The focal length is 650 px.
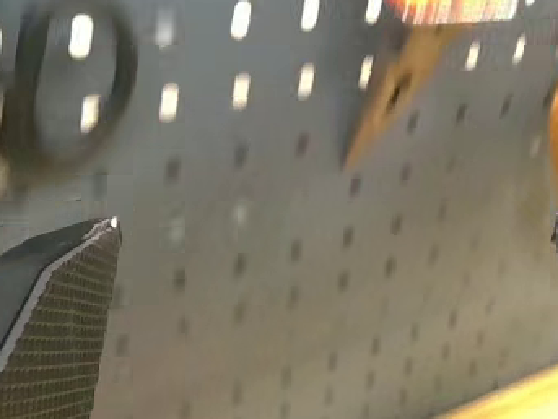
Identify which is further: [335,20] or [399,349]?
[399,349]

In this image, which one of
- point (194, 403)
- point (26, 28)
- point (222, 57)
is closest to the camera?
point (26, 28)

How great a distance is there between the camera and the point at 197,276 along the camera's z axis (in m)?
0.233

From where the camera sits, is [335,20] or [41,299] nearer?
[41,299]

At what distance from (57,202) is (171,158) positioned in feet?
0.119

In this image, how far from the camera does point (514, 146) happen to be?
26.4 centimetres

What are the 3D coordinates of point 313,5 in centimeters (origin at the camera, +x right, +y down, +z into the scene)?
(1.0, -6.1, 19.1)

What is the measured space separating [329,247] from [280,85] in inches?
3.01

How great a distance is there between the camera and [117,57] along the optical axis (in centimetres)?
17.5

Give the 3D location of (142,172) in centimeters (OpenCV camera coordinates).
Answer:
(-4.2, -1.1, 19.9)

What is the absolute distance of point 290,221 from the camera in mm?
235

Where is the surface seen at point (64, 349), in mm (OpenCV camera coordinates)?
(-26, 17, 80)

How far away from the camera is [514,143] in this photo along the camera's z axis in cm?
26.3

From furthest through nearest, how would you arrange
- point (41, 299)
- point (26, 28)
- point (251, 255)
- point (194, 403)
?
point (194, 403) > point (251, 255) > point (26, 28) > point (41, 299)

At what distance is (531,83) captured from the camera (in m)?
0.247

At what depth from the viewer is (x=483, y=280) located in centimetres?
31.0

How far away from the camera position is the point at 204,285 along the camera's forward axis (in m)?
0.236

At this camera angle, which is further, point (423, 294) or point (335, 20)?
point (423, 294)

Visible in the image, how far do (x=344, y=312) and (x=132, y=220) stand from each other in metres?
0.111

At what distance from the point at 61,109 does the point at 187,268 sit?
7.7 centimetres

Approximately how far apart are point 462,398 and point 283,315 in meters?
0.157

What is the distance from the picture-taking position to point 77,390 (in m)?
0.085
